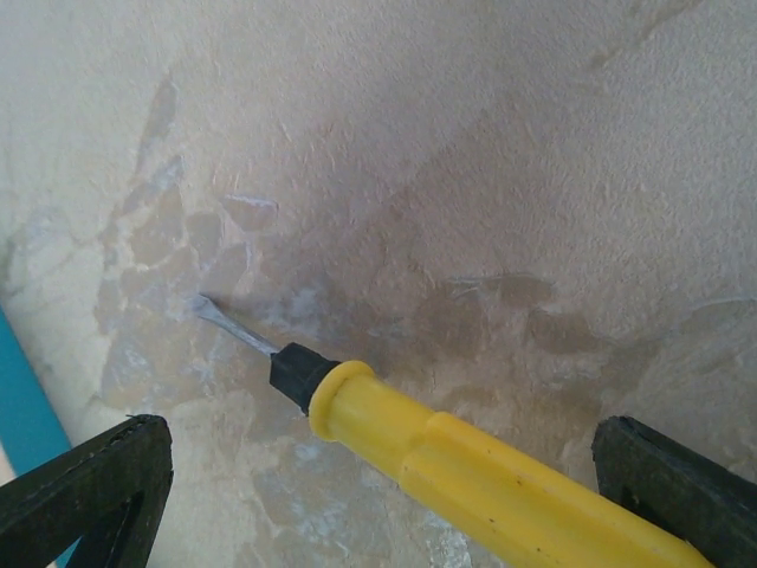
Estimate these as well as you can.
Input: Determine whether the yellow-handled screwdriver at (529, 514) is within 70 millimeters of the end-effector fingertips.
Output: yes
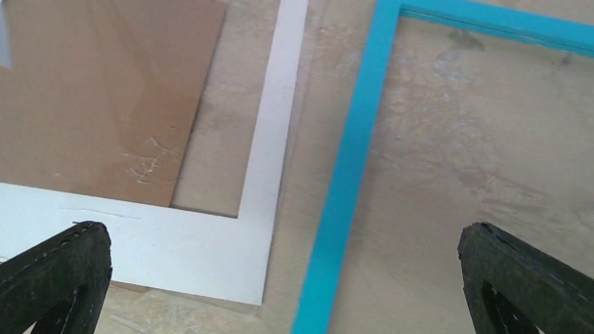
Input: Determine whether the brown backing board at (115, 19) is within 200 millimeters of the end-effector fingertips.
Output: no
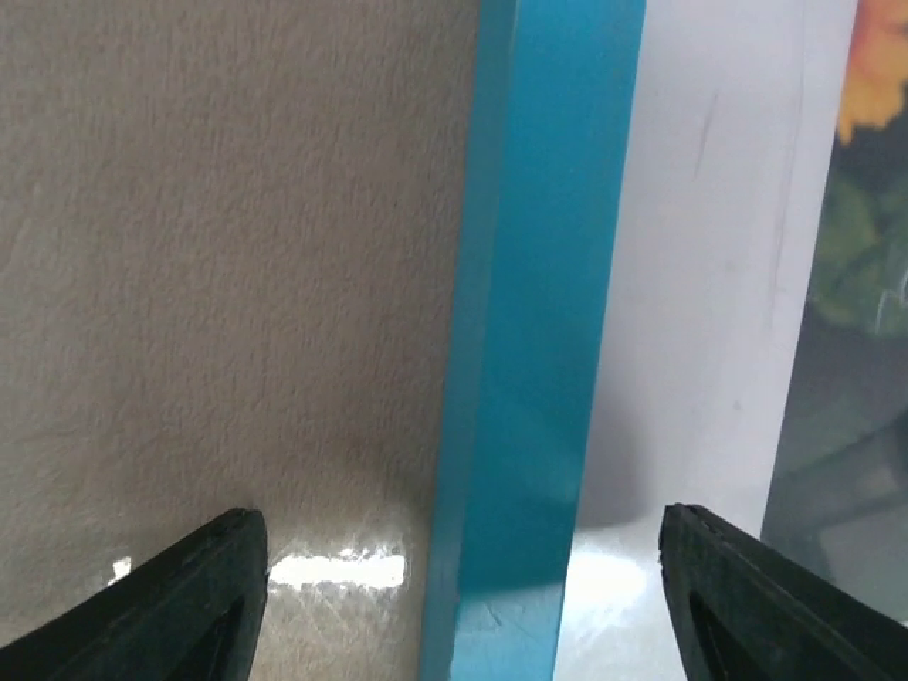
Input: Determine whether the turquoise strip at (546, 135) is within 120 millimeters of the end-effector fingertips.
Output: yes
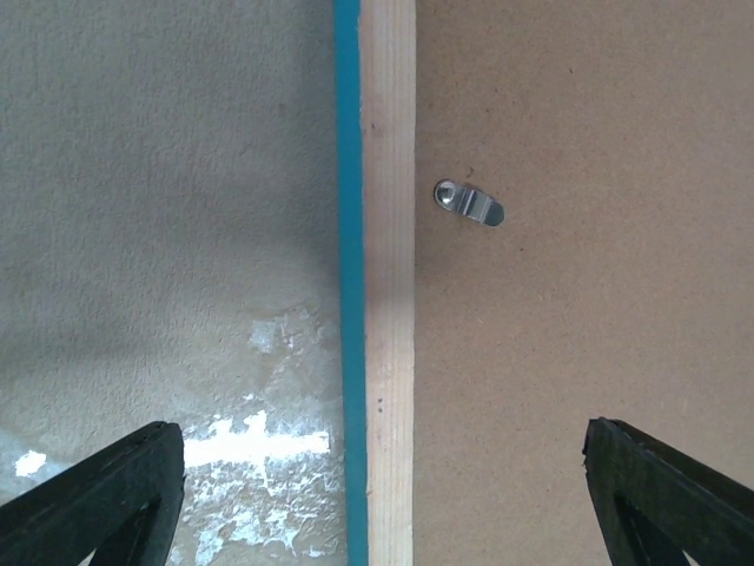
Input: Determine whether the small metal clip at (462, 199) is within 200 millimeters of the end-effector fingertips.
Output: yes
